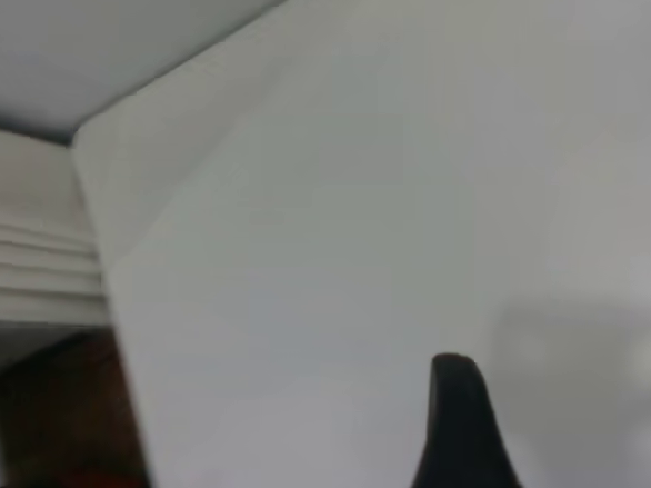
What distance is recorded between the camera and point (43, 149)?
74.9cm

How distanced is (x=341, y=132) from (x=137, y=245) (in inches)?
10.08

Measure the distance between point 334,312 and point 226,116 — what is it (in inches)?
9.24

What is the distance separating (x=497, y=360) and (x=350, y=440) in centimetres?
15.3

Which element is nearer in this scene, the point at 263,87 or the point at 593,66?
the point at 593,66

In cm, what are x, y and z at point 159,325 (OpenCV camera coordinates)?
(-17.3, 8.5, 71.4)

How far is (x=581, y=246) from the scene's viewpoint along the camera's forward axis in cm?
55.6

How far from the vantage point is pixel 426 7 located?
624 mm

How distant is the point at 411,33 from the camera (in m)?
0.628

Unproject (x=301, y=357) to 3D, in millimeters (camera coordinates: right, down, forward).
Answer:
(-23, 108, 646)

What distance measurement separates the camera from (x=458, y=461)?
0.092 meters

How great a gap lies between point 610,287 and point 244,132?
0.373m

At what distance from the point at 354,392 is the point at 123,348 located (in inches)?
10.38

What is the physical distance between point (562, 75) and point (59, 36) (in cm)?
44.7

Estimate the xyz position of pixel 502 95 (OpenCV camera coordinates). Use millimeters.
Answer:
(154, -129, 591)

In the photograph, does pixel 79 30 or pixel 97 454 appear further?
pixel 97 454

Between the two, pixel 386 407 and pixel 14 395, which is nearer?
pixel 386 407

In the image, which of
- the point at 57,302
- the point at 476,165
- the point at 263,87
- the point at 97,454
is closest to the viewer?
the point at 476,165

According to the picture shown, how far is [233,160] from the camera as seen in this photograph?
27.34 inches

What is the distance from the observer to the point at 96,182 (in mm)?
763

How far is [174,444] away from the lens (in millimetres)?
692

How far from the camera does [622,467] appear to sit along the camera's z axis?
531 millimetres

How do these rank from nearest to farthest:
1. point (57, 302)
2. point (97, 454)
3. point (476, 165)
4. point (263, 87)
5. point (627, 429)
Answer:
1. point (627, 429)
2. point (476, 165)
3. point (263, 87)
4. point (57, 302)
5. point (97, 454)
